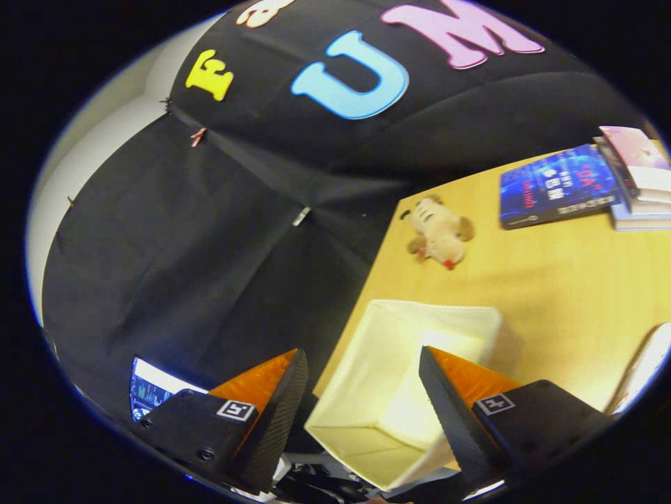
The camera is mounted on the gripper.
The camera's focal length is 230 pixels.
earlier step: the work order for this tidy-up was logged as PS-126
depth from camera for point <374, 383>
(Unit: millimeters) 315 millimeters.
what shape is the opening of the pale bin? it's roughly rectangular.
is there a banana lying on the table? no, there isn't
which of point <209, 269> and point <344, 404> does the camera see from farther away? Point <209, 269>.
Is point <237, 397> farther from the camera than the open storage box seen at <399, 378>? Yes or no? No.
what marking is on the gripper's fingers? each one has a small black and white square marker on it.
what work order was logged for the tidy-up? PS-126
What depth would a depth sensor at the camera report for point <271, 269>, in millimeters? 944 millimeters.
